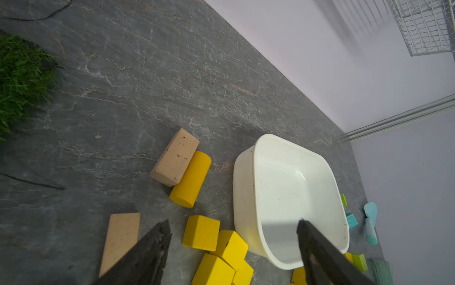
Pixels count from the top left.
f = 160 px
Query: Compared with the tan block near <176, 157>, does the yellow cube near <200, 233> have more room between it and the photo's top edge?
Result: yes
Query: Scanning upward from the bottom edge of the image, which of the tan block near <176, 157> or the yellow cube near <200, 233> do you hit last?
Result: the tan block
